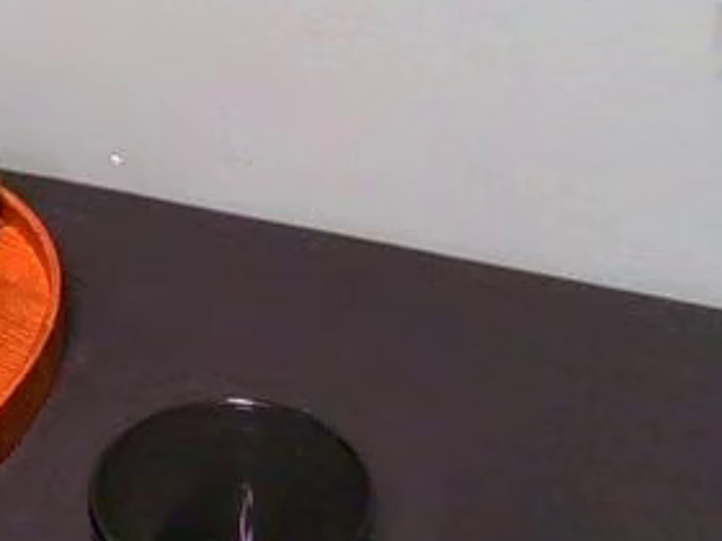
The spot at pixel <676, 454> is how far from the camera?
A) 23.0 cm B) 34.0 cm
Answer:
B
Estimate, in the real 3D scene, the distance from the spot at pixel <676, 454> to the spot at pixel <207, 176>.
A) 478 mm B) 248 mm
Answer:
B
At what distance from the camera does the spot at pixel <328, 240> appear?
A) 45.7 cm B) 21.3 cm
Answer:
A
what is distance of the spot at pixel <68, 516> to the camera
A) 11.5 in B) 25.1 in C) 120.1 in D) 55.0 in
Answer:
A
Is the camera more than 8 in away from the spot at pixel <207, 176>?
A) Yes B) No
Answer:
A
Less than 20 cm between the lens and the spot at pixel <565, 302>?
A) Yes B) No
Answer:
B
